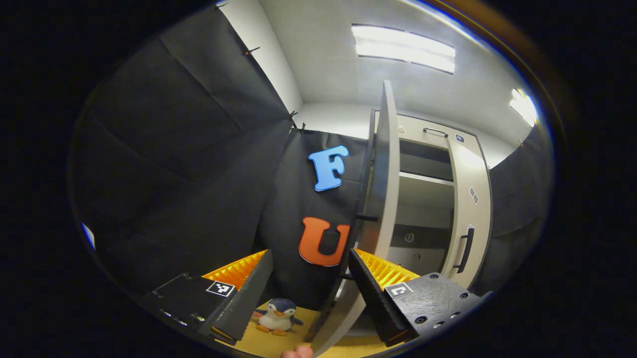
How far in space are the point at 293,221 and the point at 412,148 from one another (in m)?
0.647

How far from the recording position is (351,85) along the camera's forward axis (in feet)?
5.801

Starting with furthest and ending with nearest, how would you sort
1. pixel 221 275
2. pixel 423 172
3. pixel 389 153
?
pixel 423 172 → pixel 389 153 → pixel 221 275

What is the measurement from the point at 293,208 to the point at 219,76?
0.748 meters

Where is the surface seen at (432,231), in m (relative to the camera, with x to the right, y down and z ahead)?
(0.545, 0.268, 0.572)

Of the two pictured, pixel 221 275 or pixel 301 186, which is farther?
pixel 301 186

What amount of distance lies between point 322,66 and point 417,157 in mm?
1824

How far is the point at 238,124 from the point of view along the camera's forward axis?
569mm

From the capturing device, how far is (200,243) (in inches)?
15.84

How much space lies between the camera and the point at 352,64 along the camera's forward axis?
54.57 inches

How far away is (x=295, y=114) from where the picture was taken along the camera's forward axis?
3.602ft

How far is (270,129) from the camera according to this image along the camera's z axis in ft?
2.761

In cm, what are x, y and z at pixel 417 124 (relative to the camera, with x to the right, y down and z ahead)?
(41.4, -26.7, 52.3)

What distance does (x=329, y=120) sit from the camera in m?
2.099

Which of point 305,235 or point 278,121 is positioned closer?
point 305,235

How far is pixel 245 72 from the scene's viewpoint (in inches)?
18.41

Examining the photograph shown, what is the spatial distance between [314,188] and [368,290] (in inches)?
31.34

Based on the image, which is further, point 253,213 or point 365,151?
point 365,151

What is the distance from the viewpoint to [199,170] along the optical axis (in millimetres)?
423

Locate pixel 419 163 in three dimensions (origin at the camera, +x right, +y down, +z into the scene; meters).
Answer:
(0.439, -0.086, 0.582)

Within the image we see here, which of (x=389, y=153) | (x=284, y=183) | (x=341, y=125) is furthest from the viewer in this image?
(x=341, y=125)

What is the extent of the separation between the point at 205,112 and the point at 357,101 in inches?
87.21

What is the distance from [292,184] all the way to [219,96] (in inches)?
24.12
